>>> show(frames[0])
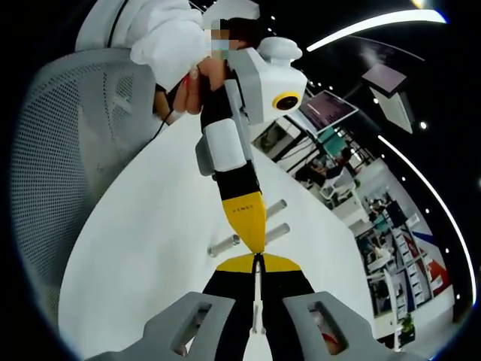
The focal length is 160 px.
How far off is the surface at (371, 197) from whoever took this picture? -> I'd estimate 421.1 centimetres.
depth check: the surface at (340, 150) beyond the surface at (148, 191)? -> Yes
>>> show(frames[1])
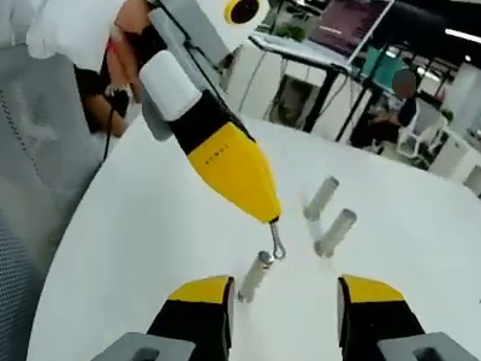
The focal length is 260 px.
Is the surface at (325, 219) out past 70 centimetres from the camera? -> No
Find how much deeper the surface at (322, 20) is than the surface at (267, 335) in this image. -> By about 56.4 centimetres.
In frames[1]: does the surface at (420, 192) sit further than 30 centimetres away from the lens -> Yes
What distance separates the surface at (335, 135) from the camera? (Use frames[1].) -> Estimated at 200.5 centimetres.
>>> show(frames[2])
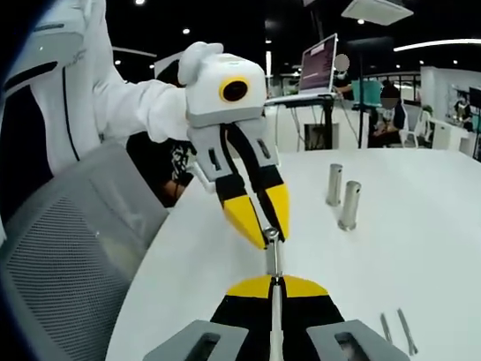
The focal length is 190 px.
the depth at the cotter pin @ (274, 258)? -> Around 13.3 centimetres.
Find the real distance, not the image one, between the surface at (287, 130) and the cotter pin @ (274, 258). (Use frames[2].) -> It comes to 124.2 centimetres.
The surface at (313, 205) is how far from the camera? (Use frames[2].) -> The camera is 27.7 centimetres from the surface at (313, 205).
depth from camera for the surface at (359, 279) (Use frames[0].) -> It's about 57.4 centimetres away.
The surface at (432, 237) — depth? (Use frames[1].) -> 38.0 centimetres or so.
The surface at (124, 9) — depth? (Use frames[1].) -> I'd say 13.4 centimetres.
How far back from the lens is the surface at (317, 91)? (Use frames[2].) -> The surface at (317, 91) sits about 61.7 centimetres away.
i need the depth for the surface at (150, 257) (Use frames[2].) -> About 22.6 centimetres from the camera.
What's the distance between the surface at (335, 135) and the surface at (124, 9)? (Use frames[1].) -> About 208.4 centimetres, straight-line.
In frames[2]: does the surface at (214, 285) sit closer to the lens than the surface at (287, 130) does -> Yes
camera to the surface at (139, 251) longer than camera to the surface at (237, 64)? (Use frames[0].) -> Yes
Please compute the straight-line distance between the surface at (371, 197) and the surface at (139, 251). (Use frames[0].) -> Looks like 580.6 centimetres.
